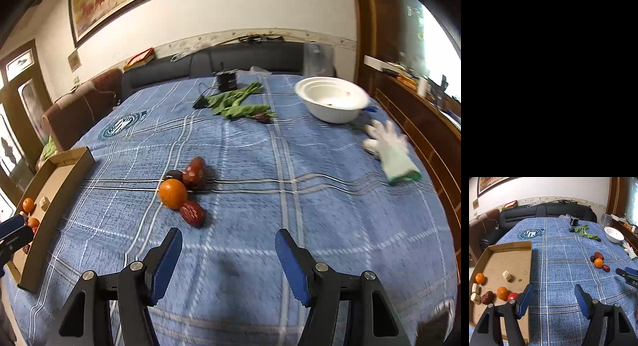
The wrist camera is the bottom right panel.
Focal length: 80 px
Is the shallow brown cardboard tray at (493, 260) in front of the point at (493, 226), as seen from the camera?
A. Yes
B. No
A
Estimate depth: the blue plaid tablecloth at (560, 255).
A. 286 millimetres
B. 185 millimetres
A
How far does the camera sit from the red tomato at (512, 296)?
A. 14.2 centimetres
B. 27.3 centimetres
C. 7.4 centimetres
A
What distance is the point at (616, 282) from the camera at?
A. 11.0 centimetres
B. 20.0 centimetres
B
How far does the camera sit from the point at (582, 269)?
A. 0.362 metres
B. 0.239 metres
B
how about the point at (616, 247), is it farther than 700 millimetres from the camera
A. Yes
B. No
B
